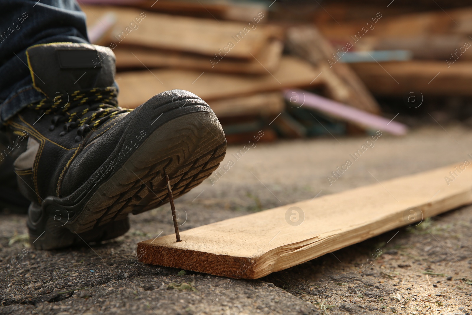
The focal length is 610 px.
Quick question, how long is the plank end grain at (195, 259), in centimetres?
12.2 cm
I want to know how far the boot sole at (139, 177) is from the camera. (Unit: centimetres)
61.1 cm
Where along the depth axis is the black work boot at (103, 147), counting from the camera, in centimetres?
63.7 cm
